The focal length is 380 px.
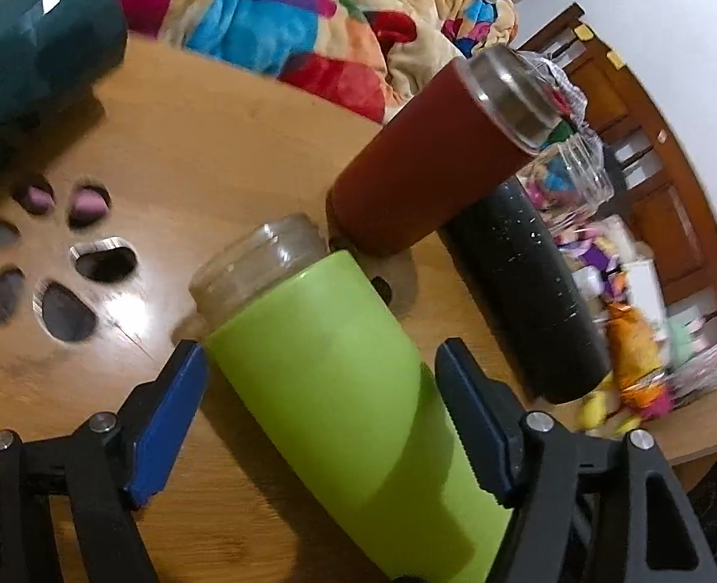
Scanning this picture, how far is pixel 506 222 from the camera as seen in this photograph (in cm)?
25.0

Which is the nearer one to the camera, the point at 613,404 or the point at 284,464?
the point at 284,464

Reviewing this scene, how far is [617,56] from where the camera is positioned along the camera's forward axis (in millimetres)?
1018

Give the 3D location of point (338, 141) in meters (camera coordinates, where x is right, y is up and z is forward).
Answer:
(-0.013, 0.103, 0.249)

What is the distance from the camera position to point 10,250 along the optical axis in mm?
102

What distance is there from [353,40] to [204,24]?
0.199 meters

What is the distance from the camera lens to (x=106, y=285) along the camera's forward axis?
12.7 centimetres

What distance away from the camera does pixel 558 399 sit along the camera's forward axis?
0.859ft

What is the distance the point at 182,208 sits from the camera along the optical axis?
0.160 metres

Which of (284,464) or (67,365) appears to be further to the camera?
(284,464)

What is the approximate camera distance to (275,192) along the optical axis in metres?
0.198

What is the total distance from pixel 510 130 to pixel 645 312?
98.0 cm

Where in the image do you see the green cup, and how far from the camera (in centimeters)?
[349,404], 11.4 centimeters

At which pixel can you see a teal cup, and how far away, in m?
[25,62], 0.075 m

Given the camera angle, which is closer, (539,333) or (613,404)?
(539,333)

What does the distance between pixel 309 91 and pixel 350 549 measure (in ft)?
1.446

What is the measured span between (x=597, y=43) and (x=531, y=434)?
1.697 meters

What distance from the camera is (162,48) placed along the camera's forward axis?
0.184m

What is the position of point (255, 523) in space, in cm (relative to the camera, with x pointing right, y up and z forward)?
(-3.8, -9.4, 12.8)
